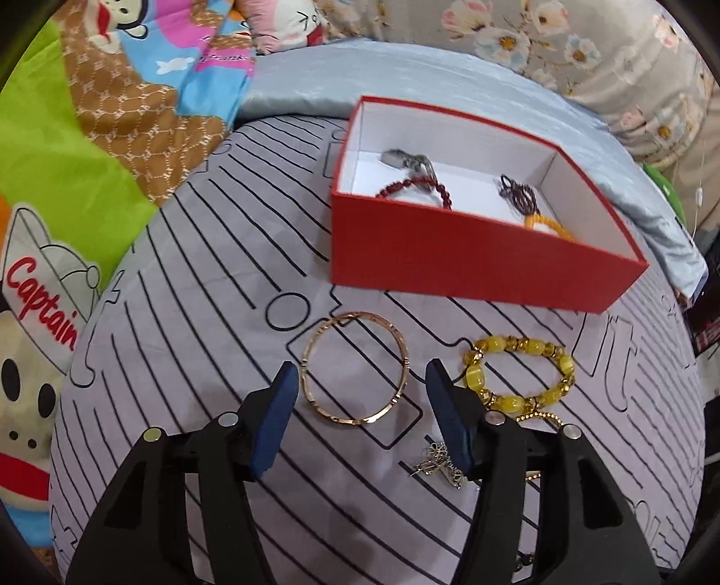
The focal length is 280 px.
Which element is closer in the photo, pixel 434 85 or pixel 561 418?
pixel 561 418

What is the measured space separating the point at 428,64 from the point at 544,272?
0.738 metres

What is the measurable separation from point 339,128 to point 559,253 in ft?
0.908

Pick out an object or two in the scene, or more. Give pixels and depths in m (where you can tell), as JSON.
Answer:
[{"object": "rose-gold bangle", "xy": [355, 366]}, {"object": "red box", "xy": [476, 261], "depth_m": 0.136}, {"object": "yellow bead bracelet", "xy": [521, 374]}, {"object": "dark red bead bracelet", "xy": [414, 186]}]

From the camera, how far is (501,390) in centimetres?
13.6

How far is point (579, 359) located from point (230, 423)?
21.0 cm

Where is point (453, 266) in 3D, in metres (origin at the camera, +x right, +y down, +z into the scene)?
(0.050, -0.014, 0.142)

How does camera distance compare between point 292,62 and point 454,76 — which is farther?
point 454,76

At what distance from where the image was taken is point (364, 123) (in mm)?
239

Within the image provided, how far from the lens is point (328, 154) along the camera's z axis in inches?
10.02

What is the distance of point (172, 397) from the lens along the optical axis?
11.6 cm

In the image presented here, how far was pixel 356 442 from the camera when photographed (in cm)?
11.8

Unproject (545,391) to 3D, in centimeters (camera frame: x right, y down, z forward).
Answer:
(11.2, 6.0, 13.2)

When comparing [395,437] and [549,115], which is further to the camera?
[549,115]

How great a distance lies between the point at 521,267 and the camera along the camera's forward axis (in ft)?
0.445

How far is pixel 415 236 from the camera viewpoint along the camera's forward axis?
127 mm

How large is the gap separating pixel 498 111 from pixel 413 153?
24.7 centimetres

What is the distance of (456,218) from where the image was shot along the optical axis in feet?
0.377
